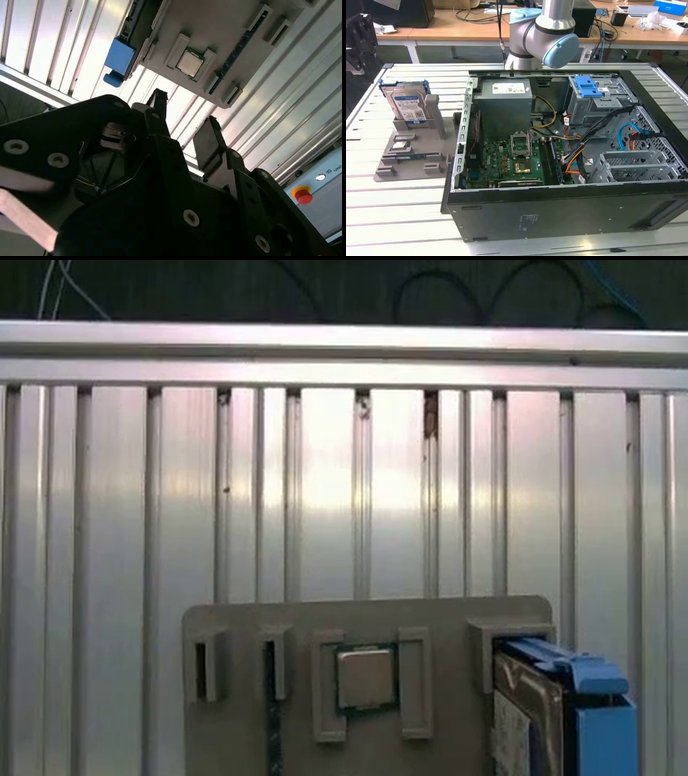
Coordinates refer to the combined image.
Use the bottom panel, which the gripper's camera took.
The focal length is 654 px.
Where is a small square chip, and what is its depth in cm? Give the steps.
Location: (365, 681)
Endpoints: (364, 648), (366, 709)
Size in pixels = √((366 - 364)² + (709 - 648)²) = 61 px
True size ≈ 3.3 cm
Depth = focal length · true size / size in pixels = 654 · 3.3 / 61 = 35.4 cm
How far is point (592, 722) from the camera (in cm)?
21.6
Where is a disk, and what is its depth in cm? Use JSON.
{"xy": [562, 722], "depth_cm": 21.9}
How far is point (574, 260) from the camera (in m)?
1.261
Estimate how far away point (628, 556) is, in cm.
38.6
